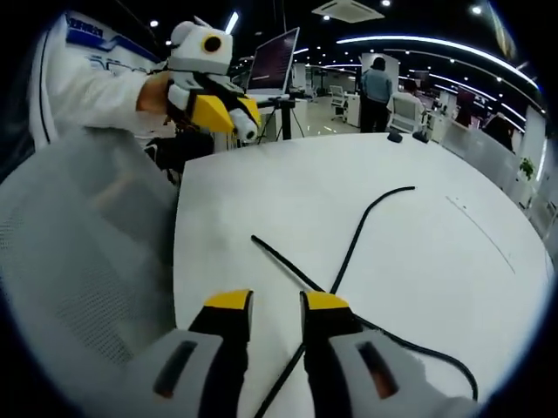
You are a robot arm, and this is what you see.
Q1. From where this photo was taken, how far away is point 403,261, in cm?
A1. 20.1 cm

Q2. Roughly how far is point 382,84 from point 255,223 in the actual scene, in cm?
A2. 285.5 cm

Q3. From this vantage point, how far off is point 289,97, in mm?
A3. 480 mm

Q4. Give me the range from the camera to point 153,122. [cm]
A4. 21.0 cm

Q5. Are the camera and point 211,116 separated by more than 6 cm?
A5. yes

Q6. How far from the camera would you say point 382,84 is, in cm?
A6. 186.1 cm

